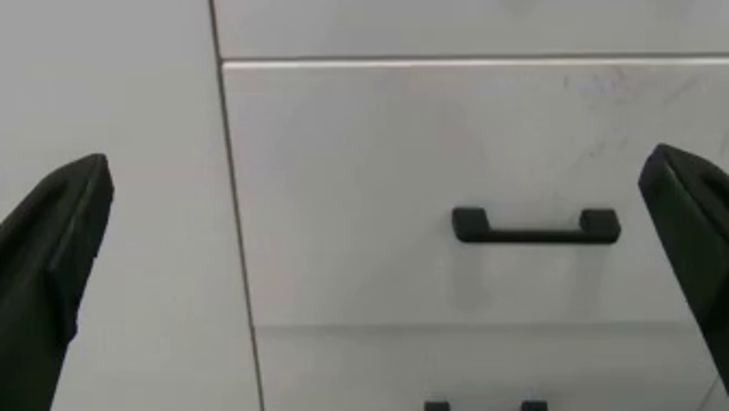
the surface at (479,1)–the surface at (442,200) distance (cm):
13
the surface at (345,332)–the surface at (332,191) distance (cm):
13
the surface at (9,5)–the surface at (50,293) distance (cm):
28
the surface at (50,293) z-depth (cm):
10
